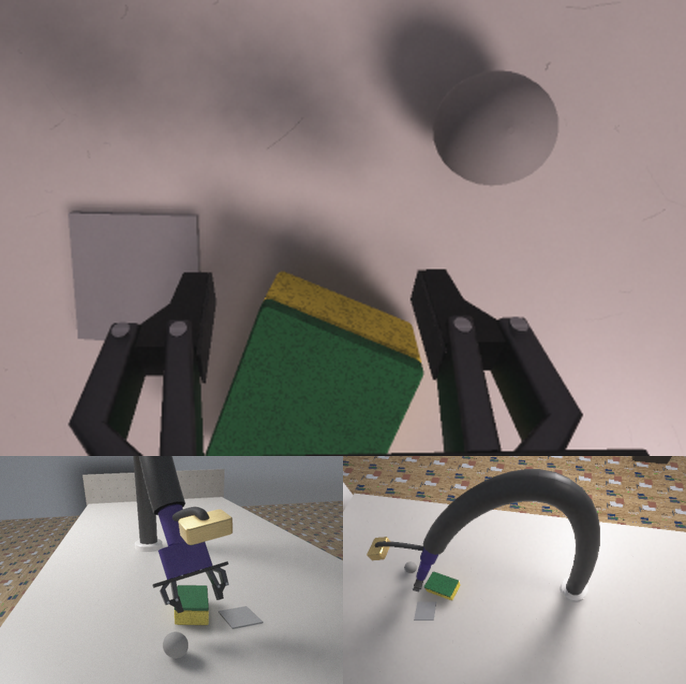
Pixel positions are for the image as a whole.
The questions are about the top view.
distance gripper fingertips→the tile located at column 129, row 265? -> 103 millimetres
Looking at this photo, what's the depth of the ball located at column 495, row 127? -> 141 millimetres
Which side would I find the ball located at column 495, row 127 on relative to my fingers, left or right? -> Right
